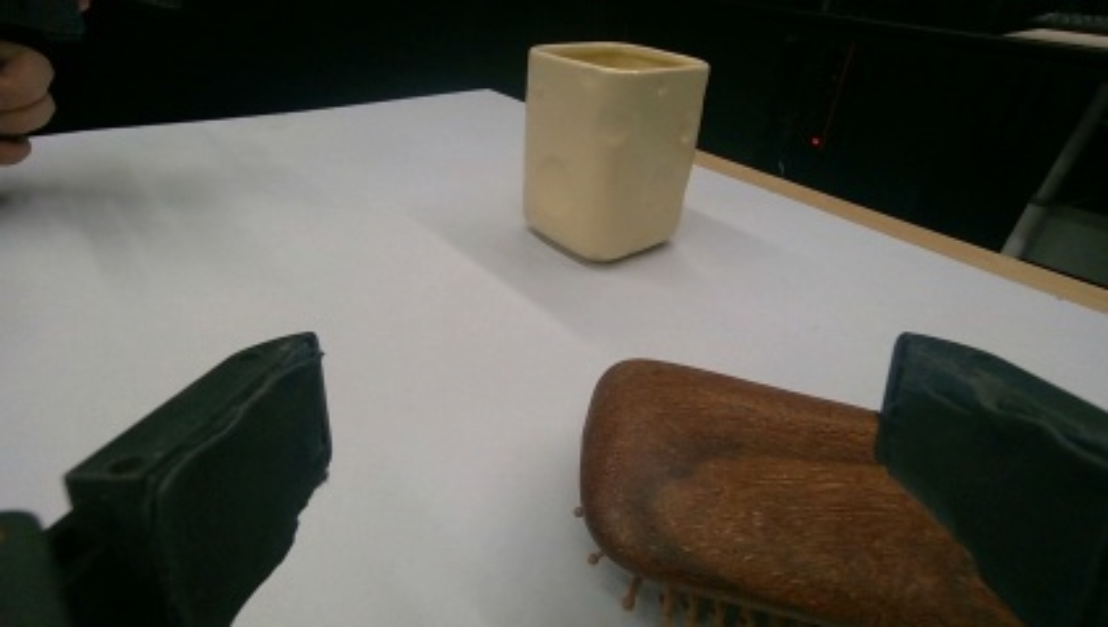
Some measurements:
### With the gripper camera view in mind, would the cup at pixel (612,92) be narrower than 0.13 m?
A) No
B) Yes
B

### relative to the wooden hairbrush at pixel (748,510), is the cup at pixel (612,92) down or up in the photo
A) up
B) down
A

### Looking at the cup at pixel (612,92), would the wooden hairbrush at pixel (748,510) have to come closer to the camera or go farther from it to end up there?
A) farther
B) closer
A

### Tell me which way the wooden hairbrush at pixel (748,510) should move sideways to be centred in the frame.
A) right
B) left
B

